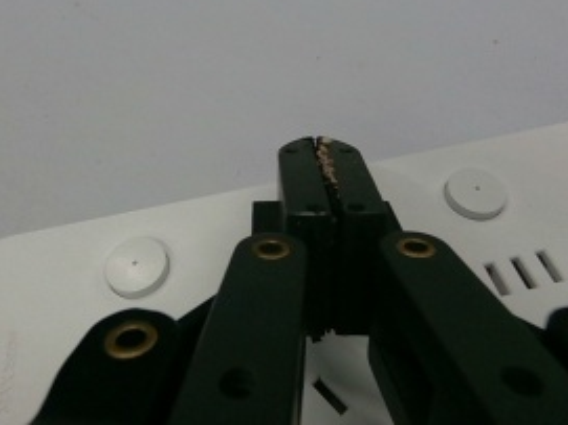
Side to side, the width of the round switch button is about 0.015 meters.
